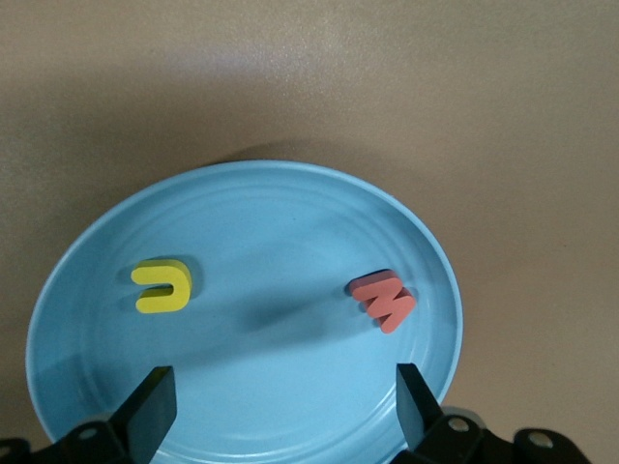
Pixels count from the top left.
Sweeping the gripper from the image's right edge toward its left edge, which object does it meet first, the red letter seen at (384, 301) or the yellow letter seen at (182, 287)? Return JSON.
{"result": "the red letter"}

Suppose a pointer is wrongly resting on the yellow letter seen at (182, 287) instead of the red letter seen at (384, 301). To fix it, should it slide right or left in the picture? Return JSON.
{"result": "right"}

